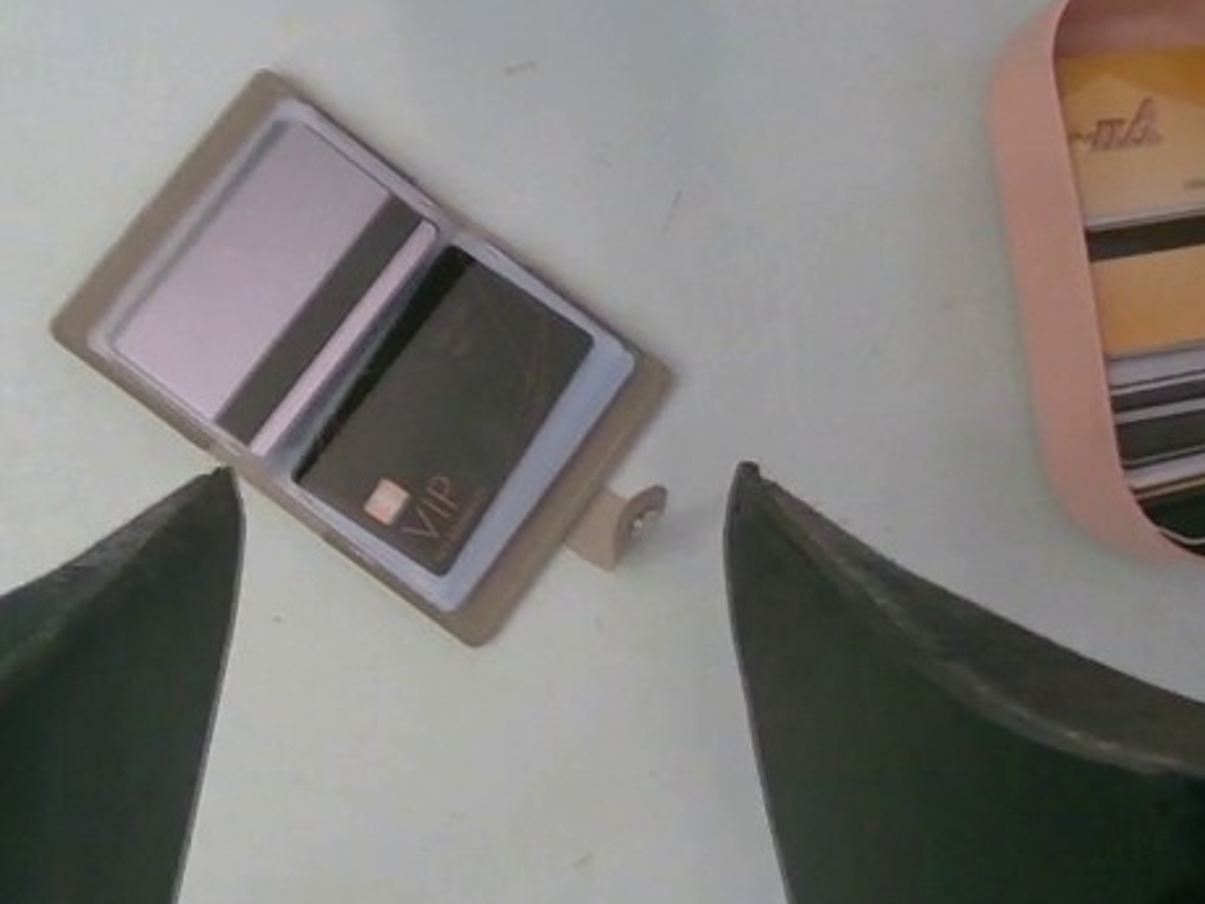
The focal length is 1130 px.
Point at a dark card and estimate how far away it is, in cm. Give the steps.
Pixel: (478, 360)
Endpoints: (367, 529), (521, 291)
Span in the image = √((521 − 367)² + (529 − 291)²) = 283 px
Real span ≈ 8.3 cm
Depth = focal length × real span / span in the image = 1130 × 8.3 / 283 = 33.1 cm
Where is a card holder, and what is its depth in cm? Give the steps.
Pixel: (423, 399)
Endpoints: (155, 198), (621, 550)
Span in the image = √((621 − 155)² + (550 − 198)²) = 584 px
Real span ≈ 17.4 cm
Depth = focal length × real span / span in the image = 1130 × 17.4 / 584 = 33.7 cm
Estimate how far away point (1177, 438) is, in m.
0.34
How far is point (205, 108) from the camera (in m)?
0.35
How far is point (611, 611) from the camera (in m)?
0.34
